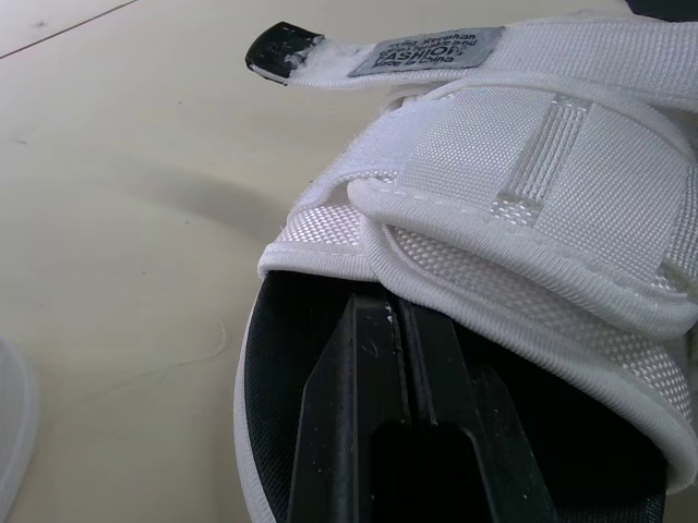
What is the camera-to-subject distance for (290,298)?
9.6 cm

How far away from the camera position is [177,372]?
0.109m

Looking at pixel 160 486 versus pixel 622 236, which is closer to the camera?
pixel 622 236

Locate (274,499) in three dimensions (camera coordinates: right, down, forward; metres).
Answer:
(-0.013, 0.041, 0.074)

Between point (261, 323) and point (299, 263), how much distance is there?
17mm

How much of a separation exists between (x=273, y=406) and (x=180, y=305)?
0.173 feet

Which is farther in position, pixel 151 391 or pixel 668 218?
pixel 151 391

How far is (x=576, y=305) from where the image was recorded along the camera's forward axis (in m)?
0.069

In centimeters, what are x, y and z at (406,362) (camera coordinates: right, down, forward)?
(0.8, 1.5, 6.3)

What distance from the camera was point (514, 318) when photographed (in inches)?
2.73

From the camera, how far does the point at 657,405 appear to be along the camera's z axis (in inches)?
2.60

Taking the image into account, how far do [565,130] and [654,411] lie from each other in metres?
0.050

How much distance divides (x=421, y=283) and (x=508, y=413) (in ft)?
0.076

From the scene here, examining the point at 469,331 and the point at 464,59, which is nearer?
the point at 469,331

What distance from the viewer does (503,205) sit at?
69 millimetres

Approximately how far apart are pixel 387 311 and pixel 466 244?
0.016 m

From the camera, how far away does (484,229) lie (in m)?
0.066

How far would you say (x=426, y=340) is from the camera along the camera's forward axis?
2.49 inches

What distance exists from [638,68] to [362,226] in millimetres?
65

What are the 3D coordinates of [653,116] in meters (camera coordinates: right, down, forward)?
(0.058, -0.028, 0.081)

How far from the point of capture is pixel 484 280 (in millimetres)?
70
